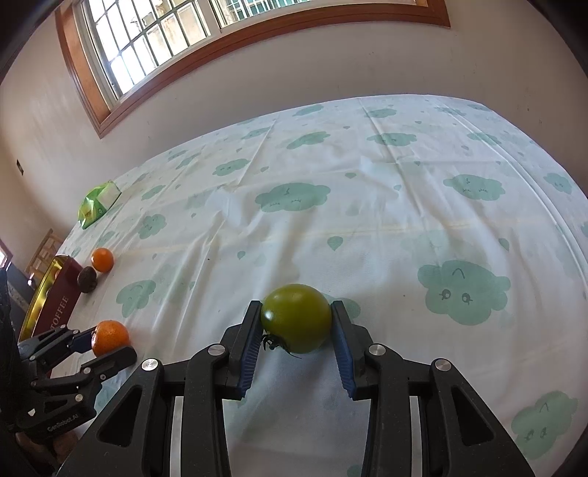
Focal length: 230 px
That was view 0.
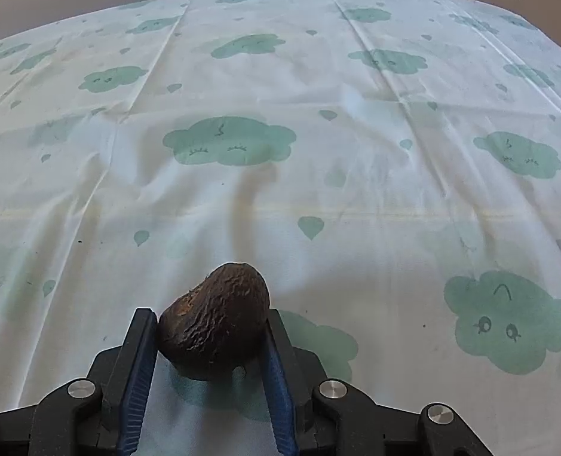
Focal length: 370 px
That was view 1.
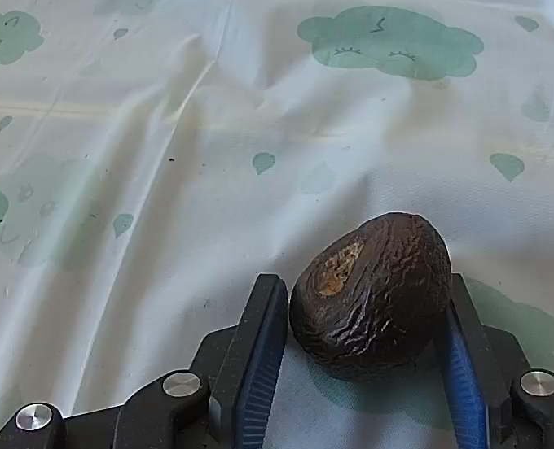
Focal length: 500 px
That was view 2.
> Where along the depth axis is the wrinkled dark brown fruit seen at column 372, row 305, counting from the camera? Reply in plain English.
The depth is 99 mm.
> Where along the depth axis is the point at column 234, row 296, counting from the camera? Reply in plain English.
Roughly 136 mm from the viewpoint.
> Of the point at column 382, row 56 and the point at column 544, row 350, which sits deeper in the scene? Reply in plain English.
That would be the point at column 382, row 56.
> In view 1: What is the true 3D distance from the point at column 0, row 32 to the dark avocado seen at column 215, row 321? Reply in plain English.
Roughly 955 mm in a straight line.
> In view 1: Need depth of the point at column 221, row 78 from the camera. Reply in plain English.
Roughly 252 mm from the viewpoint.
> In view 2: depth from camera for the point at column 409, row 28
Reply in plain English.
Around 189 mm.
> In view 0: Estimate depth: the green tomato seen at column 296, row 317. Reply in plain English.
I'd estimate 99 mm.
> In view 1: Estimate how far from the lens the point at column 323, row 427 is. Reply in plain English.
The depth is 74 mm.
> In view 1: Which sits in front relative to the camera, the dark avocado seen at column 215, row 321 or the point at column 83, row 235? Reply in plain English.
Should be the dark avocado seen at column 215, row 321.
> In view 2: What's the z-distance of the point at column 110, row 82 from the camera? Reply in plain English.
That's 195 mm.
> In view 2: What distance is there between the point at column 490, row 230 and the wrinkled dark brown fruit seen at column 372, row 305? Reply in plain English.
They're about 57 mm apart.
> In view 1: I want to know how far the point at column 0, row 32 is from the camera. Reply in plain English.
Maybe 601 mm.
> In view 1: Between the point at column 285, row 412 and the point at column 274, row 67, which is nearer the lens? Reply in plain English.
The point at column 285, row 412 sits closer.
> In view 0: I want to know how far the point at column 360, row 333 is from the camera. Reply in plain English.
Close to 92 mm.
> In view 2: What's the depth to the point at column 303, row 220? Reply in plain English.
I'd estimate 146 mm.
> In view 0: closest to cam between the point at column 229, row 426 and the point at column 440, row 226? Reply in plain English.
The point at column 229, row 426 is closer.
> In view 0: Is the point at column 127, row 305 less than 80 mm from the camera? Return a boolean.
false
